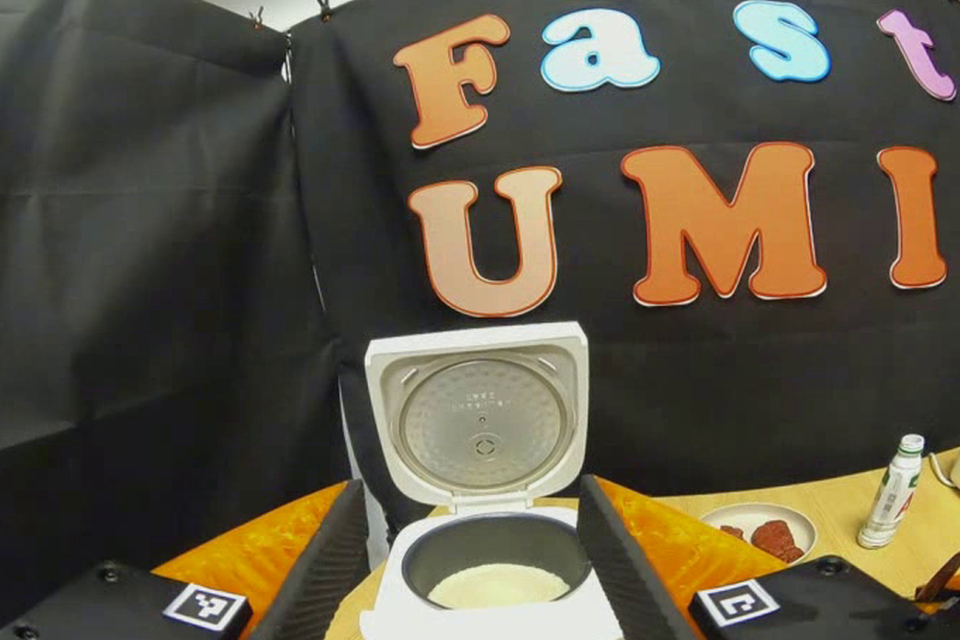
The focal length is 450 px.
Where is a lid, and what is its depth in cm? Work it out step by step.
Pixel: (481, 392)
Edges: (377, 427), (587, 409)
Apparent span = √((587 - 377)² + (427 - 409)²) = 211 px
Real span ≈ 23.4 cm
Depth = focal length · real span / apparent span = 450 · 23.4 / 211 = 49.9 cm
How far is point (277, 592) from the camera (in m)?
0.074
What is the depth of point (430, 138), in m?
0.928
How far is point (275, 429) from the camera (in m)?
0.867
